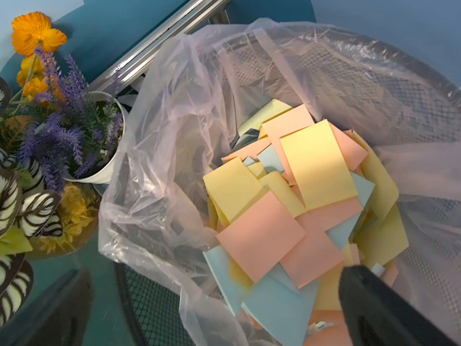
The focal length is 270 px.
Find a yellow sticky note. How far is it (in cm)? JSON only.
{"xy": [319, 168], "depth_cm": 24.5}
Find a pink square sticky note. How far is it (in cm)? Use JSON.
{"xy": [292, 121], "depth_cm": 25.4}
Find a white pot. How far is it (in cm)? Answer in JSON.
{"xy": [94, 180], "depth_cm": 39.7}
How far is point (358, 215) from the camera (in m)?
0.237
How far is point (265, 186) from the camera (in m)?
0.264
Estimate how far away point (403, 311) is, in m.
0.073
